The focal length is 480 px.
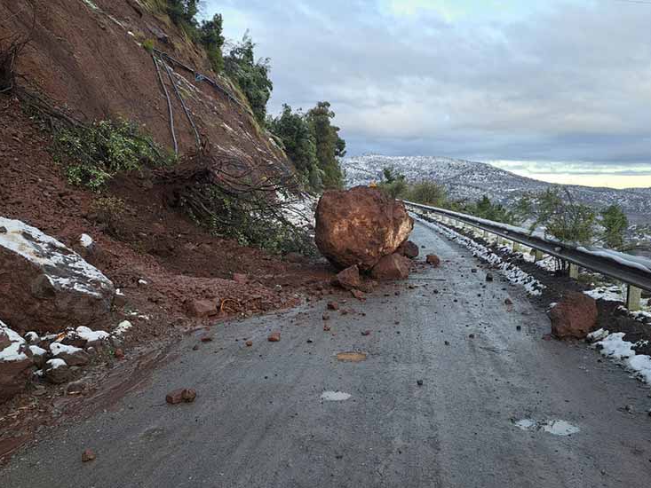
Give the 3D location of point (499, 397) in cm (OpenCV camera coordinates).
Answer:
(138, 122, 378)

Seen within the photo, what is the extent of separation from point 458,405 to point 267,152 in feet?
62.1

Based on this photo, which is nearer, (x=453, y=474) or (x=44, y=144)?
(x=453, y=474)

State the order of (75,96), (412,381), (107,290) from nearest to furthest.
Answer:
(412,381) < (107,290) < (75,96)

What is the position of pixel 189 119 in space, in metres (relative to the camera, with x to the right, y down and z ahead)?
(-4.30, -3.95, 15.04)

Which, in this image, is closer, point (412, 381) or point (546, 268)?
point (412, 381)

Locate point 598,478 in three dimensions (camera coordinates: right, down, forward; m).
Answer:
(1.56, 1.34, 2.73)

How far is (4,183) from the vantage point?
6721 millimetres

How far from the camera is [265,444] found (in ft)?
10.2

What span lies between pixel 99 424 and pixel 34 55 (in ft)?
31.8

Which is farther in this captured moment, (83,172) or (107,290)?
(83,172)

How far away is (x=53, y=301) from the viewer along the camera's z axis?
459 cm

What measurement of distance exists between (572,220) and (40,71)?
425 inches

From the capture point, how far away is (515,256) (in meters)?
10.7

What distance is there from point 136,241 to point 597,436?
669 cm

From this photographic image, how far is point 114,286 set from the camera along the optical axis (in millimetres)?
5750

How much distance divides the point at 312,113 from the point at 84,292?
43185 millimetres

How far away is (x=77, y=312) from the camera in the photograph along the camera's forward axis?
478 cm

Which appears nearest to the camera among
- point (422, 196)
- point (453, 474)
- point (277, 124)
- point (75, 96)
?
point (453, 474)

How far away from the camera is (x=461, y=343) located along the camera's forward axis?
17.0ft

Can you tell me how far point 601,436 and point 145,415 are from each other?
3201 mm

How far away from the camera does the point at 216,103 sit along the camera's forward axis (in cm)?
1901

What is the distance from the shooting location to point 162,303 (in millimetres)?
6072
